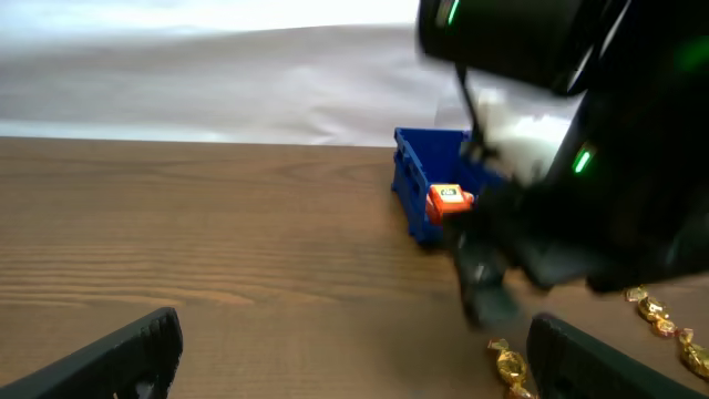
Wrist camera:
Question: Which side would I find the tray located at (419, 182) on relative to my fingers, left or right?
Answer: right

Question: quick check: the orange candy located at (450, 200) left or right of the tool tip
Answer: right

Question: What's the remaining forward stroke to the tray located at (419, 182), in centimeters?
Answer: 28.8

Question: With 70 cm more along my pointing direction, would I still be short of the orange candy located at (450, 200)? Write 1 for yes and 0 for no.
Answer: 0

